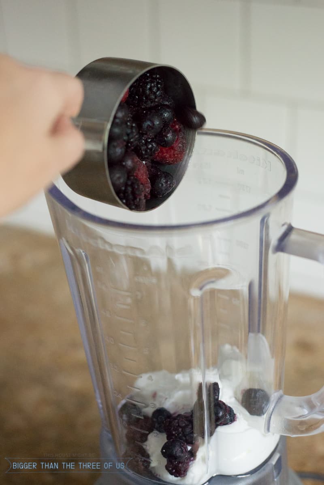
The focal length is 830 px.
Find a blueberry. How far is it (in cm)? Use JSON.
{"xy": [255, 401], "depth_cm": 45.5}
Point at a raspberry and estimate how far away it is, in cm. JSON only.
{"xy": [174, 149], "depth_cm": 47.2}
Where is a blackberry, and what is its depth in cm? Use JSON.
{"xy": [146, 90], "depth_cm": 44.3}
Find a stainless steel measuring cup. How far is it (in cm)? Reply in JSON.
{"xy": [101, 118], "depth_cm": 40.4}
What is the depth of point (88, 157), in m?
0.410
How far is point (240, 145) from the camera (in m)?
0.471
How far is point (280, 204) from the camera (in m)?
0.412
